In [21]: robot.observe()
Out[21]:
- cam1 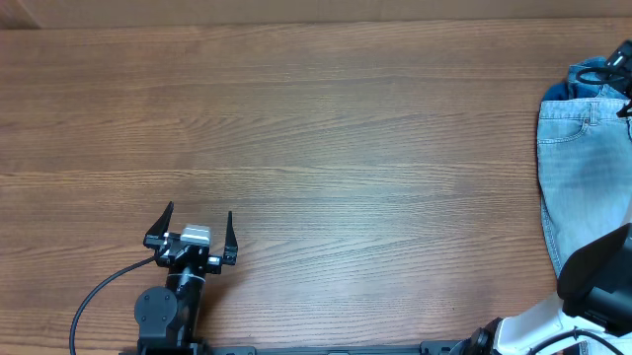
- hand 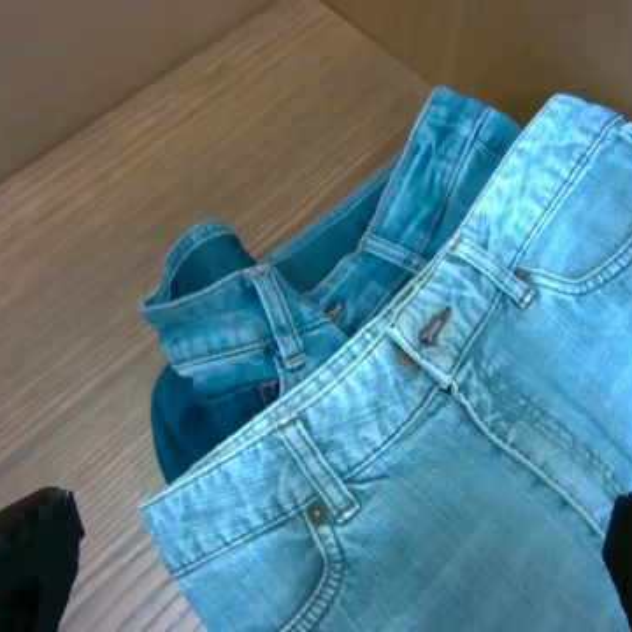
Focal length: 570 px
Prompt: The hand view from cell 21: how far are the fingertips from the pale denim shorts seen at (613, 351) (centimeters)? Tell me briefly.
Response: Roughly 23.5 centimetres.

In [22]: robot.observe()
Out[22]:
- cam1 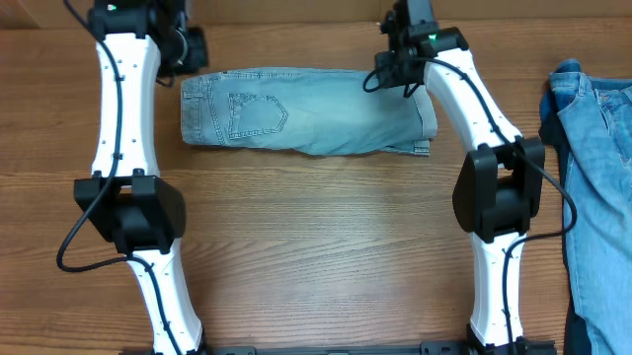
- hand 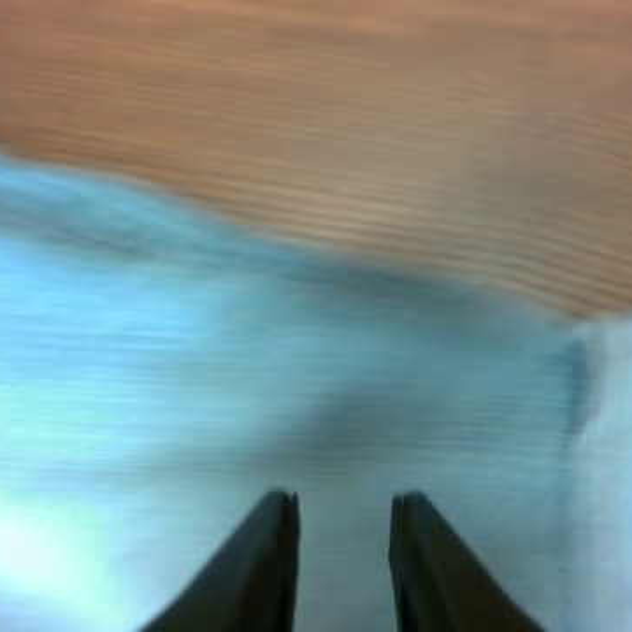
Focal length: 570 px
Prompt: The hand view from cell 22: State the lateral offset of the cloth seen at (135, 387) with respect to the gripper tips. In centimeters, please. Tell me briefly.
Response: Approximately 6.9 centimetres to the left.

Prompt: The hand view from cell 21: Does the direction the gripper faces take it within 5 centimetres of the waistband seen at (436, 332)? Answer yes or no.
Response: no

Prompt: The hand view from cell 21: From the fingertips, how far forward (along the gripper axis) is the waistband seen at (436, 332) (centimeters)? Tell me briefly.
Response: 17.5 centimetres or so.

